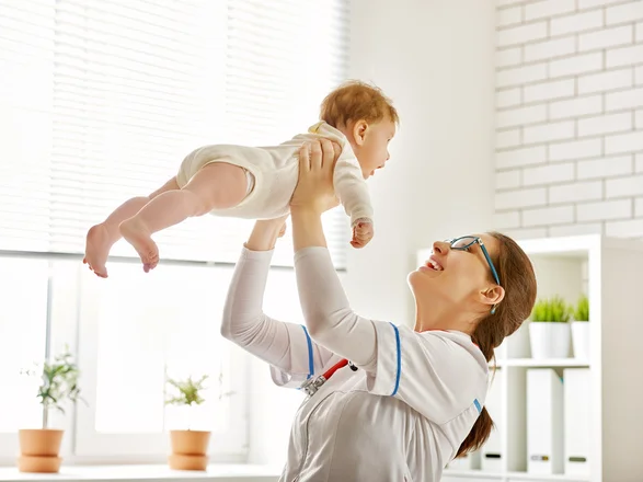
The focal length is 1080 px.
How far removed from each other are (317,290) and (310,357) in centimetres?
44

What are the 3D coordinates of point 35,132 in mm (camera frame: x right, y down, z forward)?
(-854, -326, 3215)

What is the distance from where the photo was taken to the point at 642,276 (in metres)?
3.68

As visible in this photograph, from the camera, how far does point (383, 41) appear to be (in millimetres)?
4042

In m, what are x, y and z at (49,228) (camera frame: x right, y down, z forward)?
(-0.81, -0.04, 3.22)

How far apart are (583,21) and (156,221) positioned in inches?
114

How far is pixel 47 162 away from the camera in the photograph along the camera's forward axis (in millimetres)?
3233

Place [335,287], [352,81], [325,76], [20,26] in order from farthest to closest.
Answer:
1. [325,76]
2. [20,26]
3. [352,81]
4. [335,287]

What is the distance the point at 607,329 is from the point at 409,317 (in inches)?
30.1

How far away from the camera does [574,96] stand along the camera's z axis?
4.20m

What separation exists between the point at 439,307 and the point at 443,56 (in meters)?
2.27

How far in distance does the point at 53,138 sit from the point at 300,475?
1.63 m

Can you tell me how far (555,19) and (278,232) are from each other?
98.1 inches

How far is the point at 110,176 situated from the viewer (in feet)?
10.9

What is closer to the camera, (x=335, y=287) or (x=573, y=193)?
(x=335, y=287)

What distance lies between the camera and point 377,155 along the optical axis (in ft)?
7.46

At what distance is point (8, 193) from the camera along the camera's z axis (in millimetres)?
3149

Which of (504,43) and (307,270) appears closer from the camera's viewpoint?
(307,270)

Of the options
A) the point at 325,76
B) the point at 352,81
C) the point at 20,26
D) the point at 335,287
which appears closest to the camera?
the point at 335,287

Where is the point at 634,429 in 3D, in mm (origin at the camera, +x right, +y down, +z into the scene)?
(1048, 632, 3597)

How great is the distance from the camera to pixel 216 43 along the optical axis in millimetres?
3604

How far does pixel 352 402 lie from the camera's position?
2.00 m

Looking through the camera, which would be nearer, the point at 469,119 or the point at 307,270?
the point at 307,270
